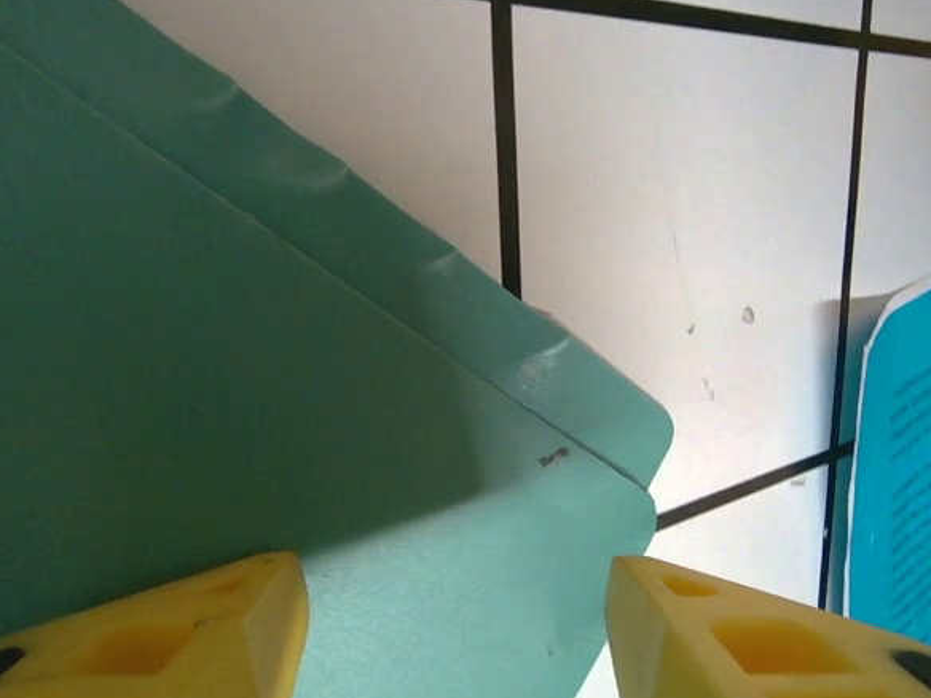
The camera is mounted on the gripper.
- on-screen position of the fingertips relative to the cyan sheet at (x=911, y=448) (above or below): below
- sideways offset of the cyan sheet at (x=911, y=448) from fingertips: right: 13cm
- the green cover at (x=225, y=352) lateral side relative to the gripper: left
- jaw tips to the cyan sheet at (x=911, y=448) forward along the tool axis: 8cm
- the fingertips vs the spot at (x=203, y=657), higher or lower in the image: higher
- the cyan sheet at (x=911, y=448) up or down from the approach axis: down
